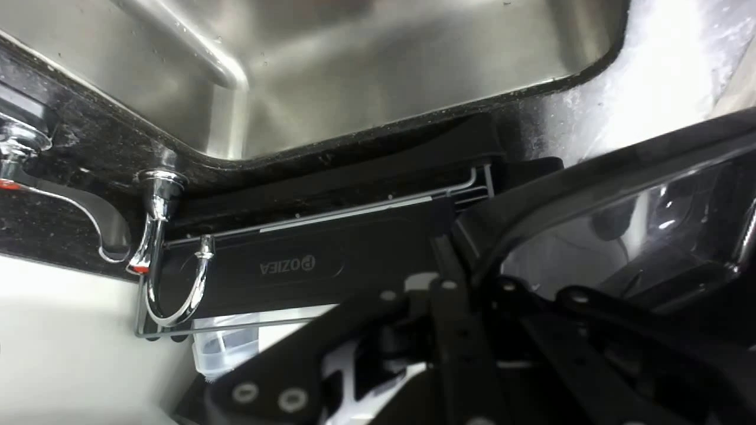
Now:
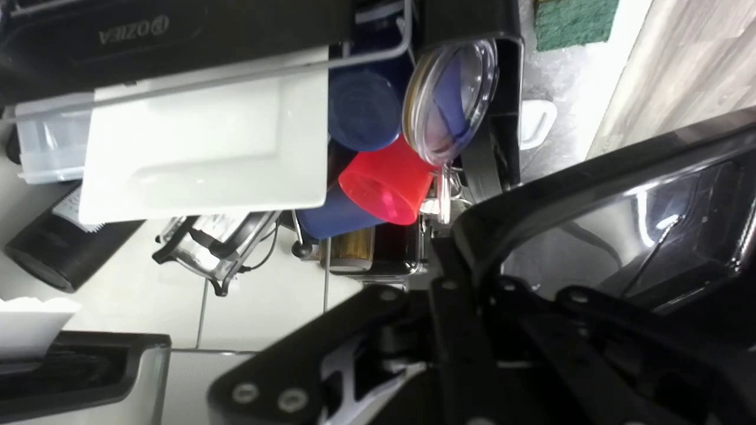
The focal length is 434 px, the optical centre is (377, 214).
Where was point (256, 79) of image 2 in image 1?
hidden
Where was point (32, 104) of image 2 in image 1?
[212, 319]
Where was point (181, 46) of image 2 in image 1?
[327, 283]
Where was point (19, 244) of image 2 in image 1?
[185, 412]
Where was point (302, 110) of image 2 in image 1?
hidden
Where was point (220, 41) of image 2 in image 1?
[358, 281]
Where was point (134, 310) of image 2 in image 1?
out of view
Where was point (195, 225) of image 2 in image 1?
hidden
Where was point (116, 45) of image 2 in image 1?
[274, 277]
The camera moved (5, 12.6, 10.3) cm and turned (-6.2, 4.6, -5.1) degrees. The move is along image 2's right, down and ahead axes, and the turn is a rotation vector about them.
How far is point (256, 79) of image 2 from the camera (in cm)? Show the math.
In image 1: hidden, so can't triangulate
Depth ≈ 26.9 cm
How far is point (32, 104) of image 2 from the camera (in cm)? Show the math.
In image 1: (212, 319)
Lens distortion: small
Without the rotation = (212, 319) rotated by (6.2, -4.6, 5.1) degrees = (167, 256)
Disparity in y = 256 − 104 = 152 px
Pixels from centre = 256 − 214 = 42 px
Depth = (focal length × move down − pixels from centre × move ahead) / disparity = (434 × 12.6 − 42 × 10.3) / 152 = (5468.4 − 432.6) / 152 = 5035.8 / 152 = 33.1 cm
